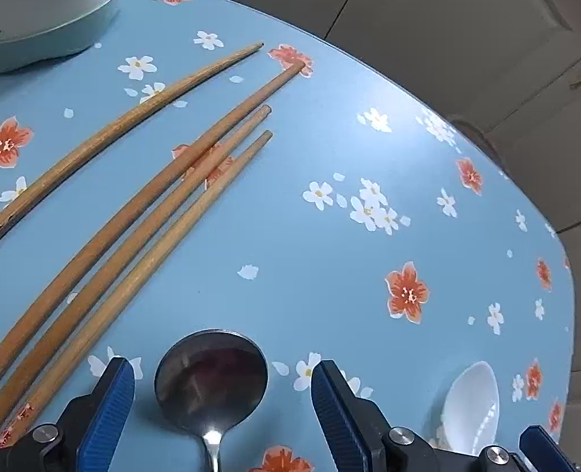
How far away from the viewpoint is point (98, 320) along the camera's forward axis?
0.112 metres

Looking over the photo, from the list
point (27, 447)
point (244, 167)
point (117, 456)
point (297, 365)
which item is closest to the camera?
point (27, 447)

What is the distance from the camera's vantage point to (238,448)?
0.385ft

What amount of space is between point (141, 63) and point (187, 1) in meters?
0.078

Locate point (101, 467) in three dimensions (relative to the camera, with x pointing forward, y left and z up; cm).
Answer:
(6.5, 4.6, -5.8)

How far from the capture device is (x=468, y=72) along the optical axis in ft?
2.206

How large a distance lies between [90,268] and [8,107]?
0.339ft

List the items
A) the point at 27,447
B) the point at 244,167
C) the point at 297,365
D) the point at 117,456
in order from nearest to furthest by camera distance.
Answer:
the point at 27,447
the point at 117,456
the point at 297,365
the point at 244,167

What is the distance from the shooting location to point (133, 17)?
0.177 metres

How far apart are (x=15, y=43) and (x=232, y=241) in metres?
0.154

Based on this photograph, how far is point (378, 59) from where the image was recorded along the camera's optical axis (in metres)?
0.744

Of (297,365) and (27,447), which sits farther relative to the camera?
(297,365)

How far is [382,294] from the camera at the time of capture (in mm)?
167

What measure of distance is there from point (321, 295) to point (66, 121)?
0.476 ft

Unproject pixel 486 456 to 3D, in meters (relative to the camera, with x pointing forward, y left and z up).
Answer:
(0.066, -0.053, -0.052)

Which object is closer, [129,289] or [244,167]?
[129,289]

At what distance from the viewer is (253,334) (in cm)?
13.6

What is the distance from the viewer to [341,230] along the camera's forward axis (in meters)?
0.170

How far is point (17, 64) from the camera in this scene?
5.10 inches

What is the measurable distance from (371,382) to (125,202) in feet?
0.443

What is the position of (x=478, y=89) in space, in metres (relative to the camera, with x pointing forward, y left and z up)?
(0.697, -0.458, 0.354)

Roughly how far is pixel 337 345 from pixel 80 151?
0.141 m

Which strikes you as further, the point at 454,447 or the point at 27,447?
the point at 454,447
